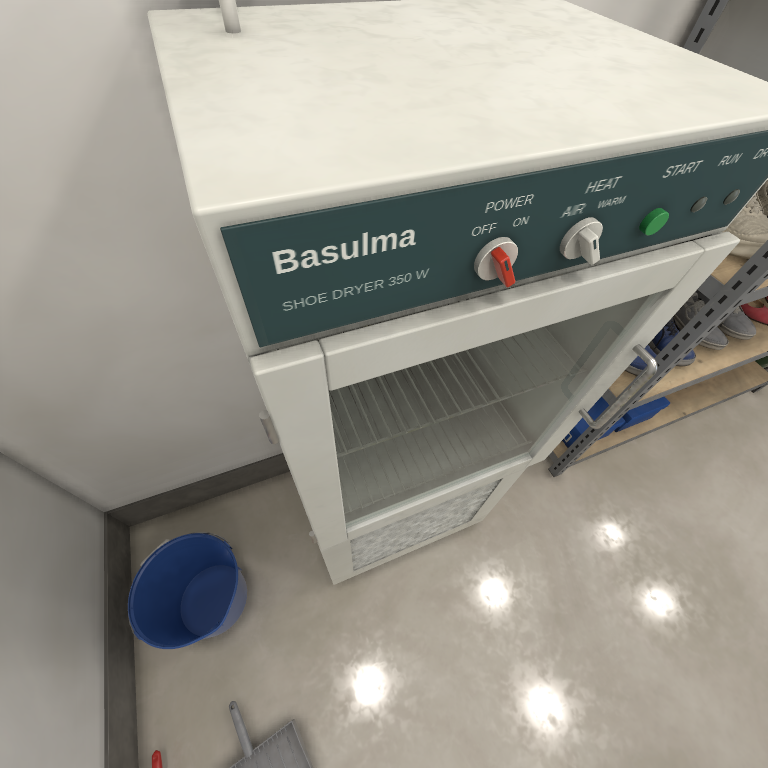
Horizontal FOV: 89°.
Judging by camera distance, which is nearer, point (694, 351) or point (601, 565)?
point (694, 351)

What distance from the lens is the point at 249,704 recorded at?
1.11m

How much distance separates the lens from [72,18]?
446 millimetres

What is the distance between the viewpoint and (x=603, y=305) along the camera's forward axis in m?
0.44

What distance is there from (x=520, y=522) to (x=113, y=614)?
4.384 feet

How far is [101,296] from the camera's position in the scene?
71.0cm

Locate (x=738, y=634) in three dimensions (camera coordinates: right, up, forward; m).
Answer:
(1.153, -0.815, 1.269)

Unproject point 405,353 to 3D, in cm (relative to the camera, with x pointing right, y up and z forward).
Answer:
(2.0, 2.9, 36.5)

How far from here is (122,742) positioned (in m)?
1.00

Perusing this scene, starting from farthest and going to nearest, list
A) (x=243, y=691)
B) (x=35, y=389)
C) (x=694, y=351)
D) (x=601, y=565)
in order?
1. (x=601, y=565)
2. (x=694, y=351)
3. (x=243, y=691)
4. (x=35, y=389)

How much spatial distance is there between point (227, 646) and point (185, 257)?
1144mm

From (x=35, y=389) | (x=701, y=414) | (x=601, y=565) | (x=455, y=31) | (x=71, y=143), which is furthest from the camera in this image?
(x=701, y=414)

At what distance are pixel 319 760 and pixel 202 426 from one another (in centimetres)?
96.2

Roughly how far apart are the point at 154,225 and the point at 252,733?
1304 millimetres

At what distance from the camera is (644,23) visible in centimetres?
70.4

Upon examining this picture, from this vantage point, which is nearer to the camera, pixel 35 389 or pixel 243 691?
pixel 35 389

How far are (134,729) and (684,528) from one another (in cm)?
189.1

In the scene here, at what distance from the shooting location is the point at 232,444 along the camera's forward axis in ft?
4.08

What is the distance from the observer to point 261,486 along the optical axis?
4.876 ft

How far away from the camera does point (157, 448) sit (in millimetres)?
1114

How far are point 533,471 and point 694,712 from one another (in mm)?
808

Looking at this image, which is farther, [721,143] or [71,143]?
[71,143]

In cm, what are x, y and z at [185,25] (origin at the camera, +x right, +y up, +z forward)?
(-21.1, 38.1, 41.5)
